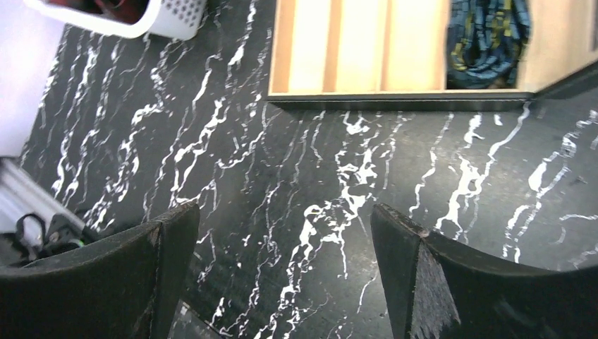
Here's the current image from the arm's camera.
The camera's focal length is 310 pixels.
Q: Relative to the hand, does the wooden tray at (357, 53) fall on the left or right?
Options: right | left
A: right
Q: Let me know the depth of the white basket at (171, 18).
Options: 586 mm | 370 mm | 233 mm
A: 370 mm
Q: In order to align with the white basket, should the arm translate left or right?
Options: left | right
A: left
